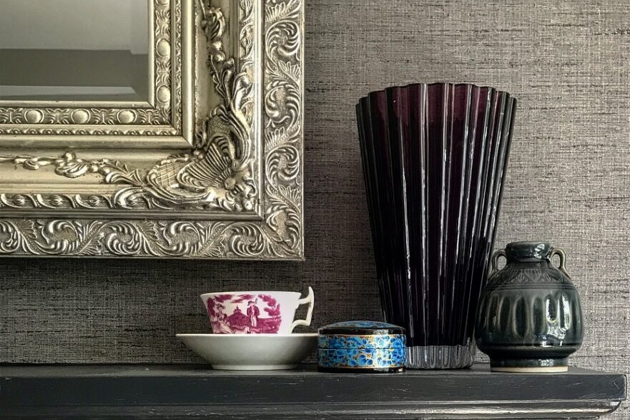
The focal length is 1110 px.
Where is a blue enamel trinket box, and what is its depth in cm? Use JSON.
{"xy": [361, 348], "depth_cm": 104.7}
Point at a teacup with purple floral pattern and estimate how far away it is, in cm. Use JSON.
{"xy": [256, 311], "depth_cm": 111.8}
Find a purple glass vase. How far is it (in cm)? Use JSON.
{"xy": [435, 208], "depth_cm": 111.9}
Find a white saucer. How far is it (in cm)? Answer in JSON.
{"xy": [252, 350], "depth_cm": 109.1}
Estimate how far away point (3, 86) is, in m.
1.21
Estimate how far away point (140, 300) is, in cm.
128.0
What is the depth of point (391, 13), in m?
1.28
